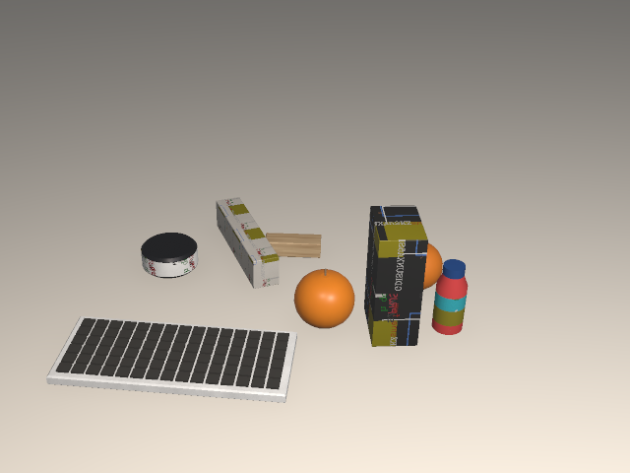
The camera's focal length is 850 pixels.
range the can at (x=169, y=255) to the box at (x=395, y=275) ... 367 millimeters
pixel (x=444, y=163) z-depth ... 1648 millimeters
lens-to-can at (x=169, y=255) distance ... 1273 millimeters
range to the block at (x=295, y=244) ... 1330 millimeters
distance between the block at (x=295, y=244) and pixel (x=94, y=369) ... 387 millimeters
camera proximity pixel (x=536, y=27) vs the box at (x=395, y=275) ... the box at (x=395, y=275)
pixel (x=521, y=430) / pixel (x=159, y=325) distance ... 488 millimeters
